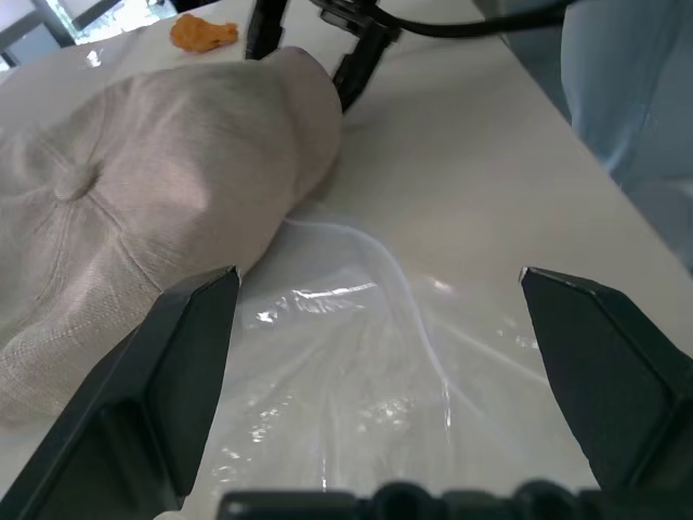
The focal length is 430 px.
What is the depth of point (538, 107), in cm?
21.6
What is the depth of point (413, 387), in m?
0.14
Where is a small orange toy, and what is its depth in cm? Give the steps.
Position in the image: (193, 33)
Endpoints: (200, 52), (206, 22)
Apparent size = √((206 - 200)² + (52 - 22)²) = 31 px
Actual size ≈ 2.8 cm
Depth = focal length · actual size / apparent size = 430 · 2.8 / 31 = 38.8 cm
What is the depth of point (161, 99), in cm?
18.5
